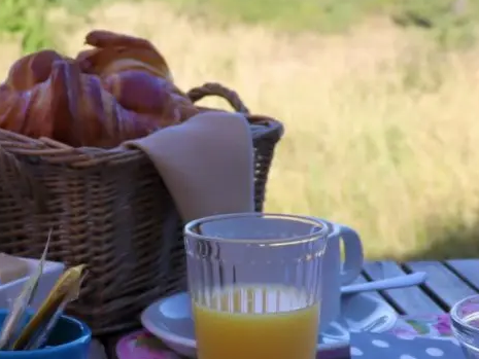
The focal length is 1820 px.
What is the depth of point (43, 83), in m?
1.255
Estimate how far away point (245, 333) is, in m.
1.031
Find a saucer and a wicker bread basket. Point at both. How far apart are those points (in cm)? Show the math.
Saucer: pixel (329, 338), depth: about 114.5 cm
Wicker bread basket: pixel (80, 208), depth: about 120.9 cm
Offset in the image plane: about 17.4 cm
Depth offset = 120.9 - 114.5 = 6.4 cm
Straight-line distance = sqrt(offset in the image plane^2 + depth offset^2) = sqrt(17.4^2 + 6.4^2) = 18.5 cm
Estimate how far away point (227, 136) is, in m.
1.221
